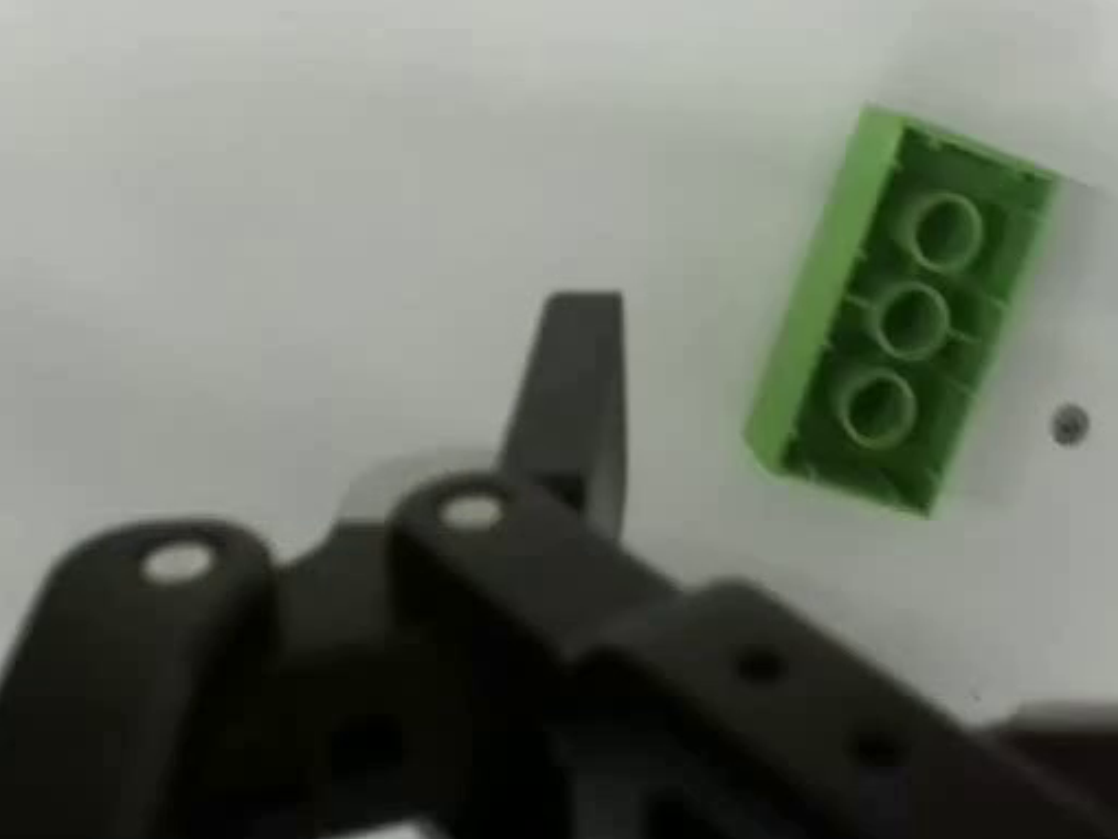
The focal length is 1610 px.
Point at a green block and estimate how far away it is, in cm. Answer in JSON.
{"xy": [934, 220], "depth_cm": 28.2}
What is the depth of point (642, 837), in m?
0.096
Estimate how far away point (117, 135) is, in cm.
25.4
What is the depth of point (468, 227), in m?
0.271
